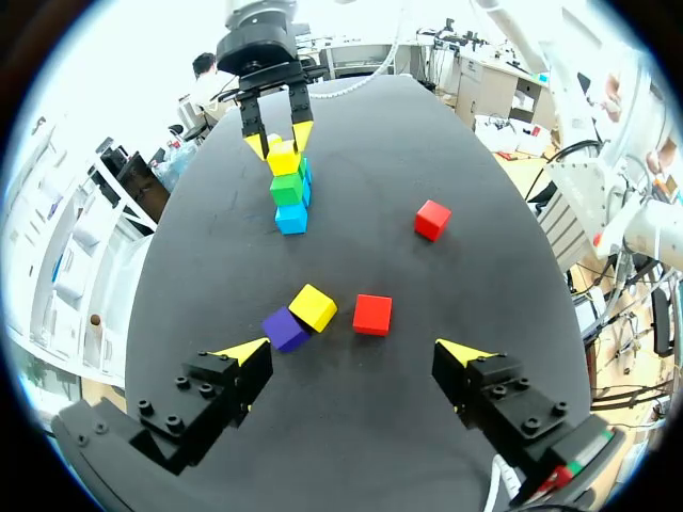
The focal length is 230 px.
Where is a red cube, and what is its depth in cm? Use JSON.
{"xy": [432, 218], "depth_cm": 23.0}
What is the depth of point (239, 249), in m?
0.27
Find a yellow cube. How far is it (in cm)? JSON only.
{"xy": [314, 308], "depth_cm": 19.4}
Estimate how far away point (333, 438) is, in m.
0.16
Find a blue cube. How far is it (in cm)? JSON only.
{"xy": [290, 218], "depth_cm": 25.1}
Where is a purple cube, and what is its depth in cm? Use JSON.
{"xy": [281, 325], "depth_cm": 18.9}
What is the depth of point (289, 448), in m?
0.15
